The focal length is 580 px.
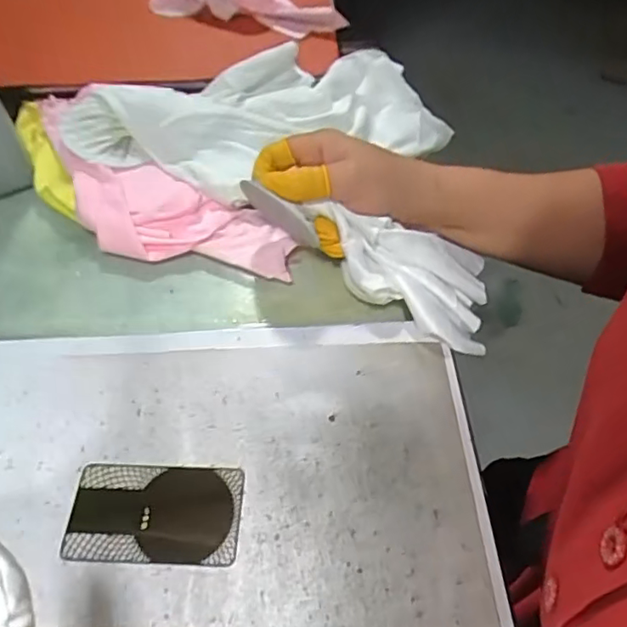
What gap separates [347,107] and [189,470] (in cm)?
29.9

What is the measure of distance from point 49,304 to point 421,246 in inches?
9.75

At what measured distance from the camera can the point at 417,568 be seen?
0.913 ft

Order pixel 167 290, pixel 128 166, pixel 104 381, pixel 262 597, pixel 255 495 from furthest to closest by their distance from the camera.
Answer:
pixel 128 166
pixel 167 290
pixel 104 381
pixel 255 495
pixel 262 597

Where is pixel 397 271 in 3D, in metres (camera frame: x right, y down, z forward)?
(0.052, -0.026, 0.360)

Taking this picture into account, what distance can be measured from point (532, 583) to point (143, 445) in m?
0.24

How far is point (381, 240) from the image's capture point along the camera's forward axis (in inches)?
14.10

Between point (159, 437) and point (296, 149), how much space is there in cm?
19.5

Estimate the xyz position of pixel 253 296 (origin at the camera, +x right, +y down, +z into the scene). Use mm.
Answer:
(-39, -11, 381)

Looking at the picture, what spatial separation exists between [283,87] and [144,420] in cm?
28.6

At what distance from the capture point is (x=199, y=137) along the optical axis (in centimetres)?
43.0

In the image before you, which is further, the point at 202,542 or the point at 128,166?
the point at 128,166

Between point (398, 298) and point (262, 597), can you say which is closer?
point (262, 597)

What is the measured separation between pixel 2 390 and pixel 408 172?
0.28m

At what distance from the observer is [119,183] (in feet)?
1.37

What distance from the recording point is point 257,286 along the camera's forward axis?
0.39 meters

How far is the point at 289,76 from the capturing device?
1.539 feet

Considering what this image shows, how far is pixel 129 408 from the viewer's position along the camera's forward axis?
1.093 ft

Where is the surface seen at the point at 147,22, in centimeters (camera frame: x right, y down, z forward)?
(-16.8, -29.4, 58.6)

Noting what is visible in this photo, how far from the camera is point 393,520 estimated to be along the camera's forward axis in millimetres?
291

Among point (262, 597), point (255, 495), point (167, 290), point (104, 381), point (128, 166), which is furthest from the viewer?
point (128, 166)

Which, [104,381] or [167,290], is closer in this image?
[104,381]

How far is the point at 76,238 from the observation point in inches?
16.44
